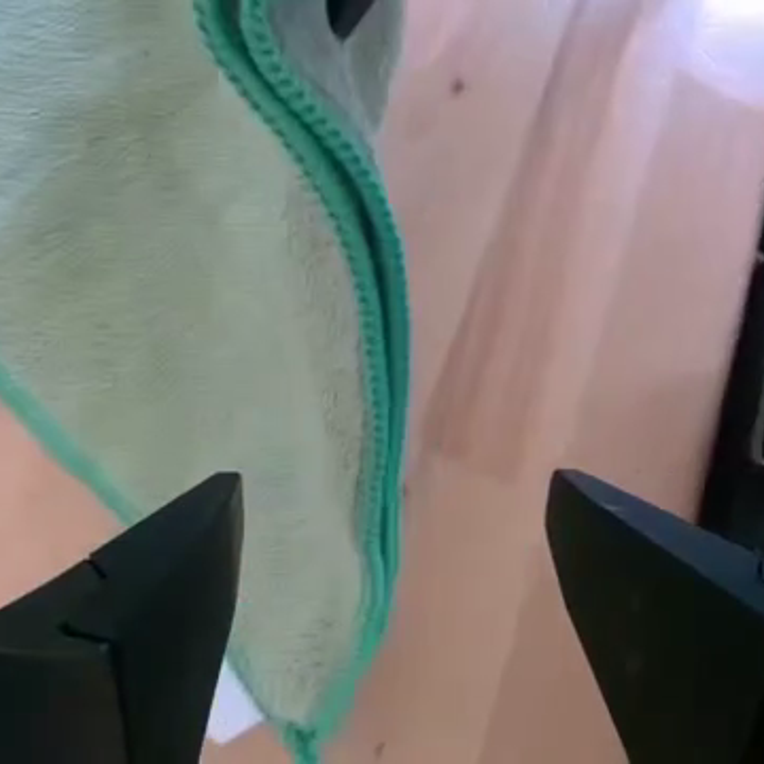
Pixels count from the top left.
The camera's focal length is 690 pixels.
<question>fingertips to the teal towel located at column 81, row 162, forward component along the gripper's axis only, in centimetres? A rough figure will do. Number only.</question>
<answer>12</answer>
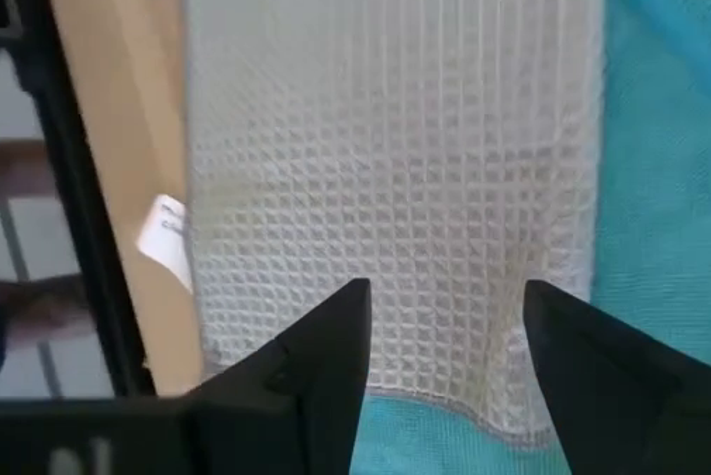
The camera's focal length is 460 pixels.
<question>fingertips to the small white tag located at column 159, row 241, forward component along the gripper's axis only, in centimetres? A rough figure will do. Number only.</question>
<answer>12</answer>
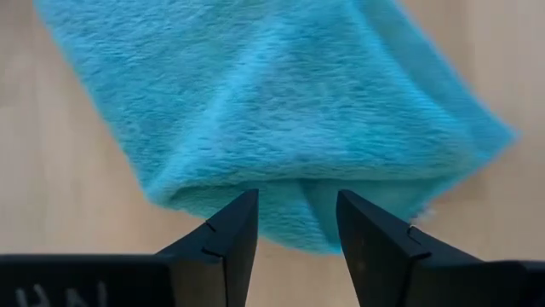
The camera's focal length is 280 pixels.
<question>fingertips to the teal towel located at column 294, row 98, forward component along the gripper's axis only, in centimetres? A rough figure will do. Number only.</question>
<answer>3</answer>
